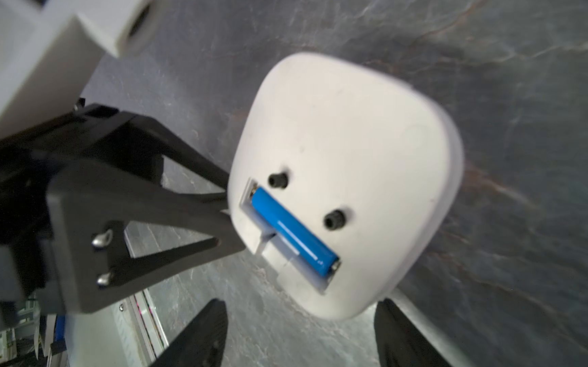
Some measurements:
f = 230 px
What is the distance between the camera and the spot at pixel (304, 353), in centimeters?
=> Around 14.2 centimeters.
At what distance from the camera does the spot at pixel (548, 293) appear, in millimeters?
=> Around 78 millimeters.
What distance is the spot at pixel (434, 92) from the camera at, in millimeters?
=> Around 98 millimeters.
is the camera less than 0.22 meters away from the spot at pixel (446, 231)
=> Yes.
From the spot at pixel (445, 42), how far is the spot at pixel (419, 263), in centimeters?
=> Around 9.0 centimeters.
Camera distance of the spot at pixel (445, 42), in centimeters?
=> Around 9.5 centimeters.
